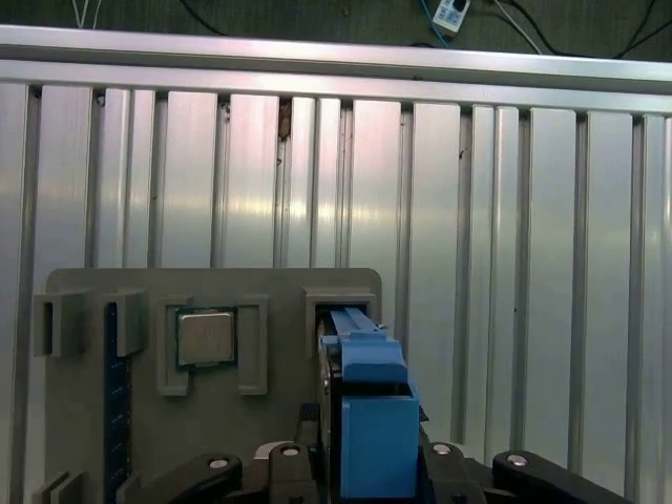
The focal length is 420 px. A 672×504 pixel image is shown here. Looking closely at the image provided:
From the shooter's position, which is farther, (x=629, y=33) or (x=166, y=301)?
(x=629, y=33)

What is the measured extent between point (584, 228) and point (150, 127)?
296mm

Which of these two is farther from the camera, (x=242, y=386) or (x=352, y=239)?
(x=352, y=239)

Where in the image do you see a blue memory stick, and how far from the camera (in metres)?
[117,390], 0.245 metres

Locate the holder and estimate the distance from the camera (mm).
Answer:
[264, 305], 255 mm

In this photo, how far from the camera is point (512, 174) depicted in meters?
0.28

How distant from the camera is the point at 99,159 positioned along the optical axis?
269 millimetres

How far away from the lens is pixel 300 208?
27.1 centimetres

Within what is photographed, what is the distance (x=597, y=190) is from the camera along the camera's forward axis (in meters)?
0.28

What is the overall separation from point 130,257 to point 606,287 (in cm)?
31.5

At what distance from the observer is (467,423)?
27.2 cm

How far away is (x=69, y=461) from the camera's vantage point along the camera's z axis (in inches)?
9.86

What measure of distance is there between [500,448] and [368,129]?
228 millimetres

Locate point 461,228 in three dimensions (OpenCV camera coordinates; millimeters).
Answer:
(86, -19, 279)

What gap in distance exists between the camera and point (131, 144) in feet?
0.88

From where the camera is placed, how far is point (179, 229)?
26.7 centimetres

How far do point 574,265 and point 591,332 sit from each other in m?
0.05

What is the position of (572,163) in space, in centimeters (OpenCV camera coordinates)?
(16.2, -6.3, 28.0)

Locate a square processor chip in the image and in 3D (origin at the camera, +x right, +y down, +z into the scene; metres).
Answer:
[205, 336], at (-0.077, 0.048, 0.248)
